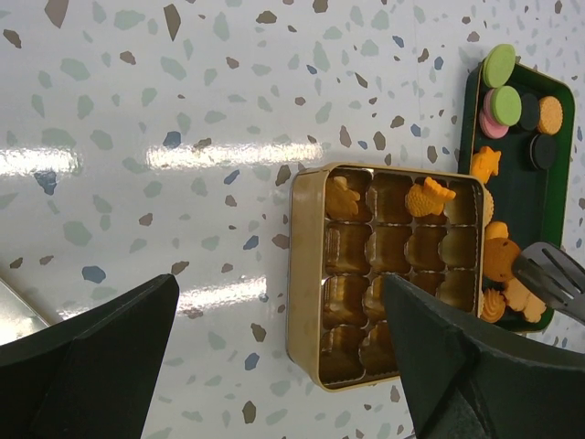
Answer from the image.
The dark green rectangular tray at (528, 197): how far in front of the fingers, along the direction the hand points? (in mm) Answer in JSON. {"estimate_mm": 246}
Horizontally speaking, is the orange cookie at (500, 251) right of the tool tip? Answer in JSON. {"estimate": true}
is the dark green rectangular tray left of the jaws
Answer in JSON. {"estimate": false}
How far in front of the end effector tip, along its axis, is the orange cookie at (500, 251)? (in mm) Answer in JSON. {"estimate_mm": 155}
